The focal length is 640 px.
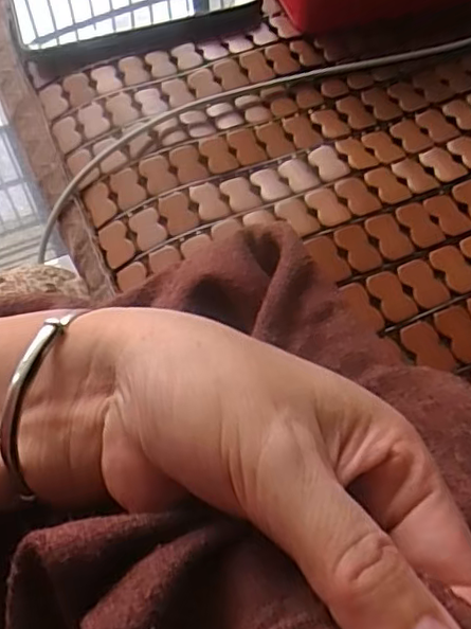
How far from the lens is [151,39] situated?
0.399 metres

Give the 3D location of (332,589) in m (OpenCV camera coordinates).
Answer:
(0.021, 0.059, 0.142)

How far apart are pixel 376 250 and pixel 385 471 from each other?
0.165 meters

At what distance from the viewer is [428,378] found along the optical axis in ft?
0.756

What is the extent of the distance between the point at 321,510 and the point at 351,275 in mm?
176

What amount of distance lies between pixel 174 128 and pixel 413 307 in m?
0.170

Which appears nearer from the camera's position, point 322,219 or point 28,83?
point 322,219

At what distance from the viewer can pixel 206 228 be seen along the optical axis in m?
0.324

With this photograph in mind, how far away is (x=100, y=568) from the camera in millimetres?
172

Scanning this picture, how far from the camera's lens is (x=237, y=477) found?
0.154m

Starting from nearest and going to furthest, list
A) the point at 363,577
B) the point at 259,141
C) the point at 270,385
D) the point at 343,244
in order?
the point at 363,577 < the point at 270,385 < the point at 343,244 < the point at 259,141

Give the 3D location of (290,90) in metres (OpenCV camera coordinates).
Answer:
(0.033, -0.136, 0.380)

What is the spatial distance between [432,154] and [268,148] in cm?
9.1

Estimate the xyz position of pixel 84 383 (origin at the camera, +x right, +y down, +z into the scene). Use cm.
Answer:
(-4.5, 2.0, 18.9)

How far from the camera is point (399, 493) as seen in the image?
170mm

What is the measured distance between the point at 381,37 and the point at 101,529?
1.132 feet

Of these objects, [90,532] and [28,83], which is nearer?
[90,532]

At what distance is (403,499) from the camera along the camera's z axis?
17.0cm

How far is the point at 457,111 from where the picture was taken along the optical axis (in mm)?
371

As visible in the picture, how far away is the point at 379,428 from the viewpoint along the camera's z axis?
6.83 inches

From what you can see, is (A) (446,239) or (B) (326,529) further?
(A) (446,239)

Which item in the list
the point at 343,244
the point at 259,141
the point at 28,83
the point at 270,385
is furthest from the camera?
the point at 28,83
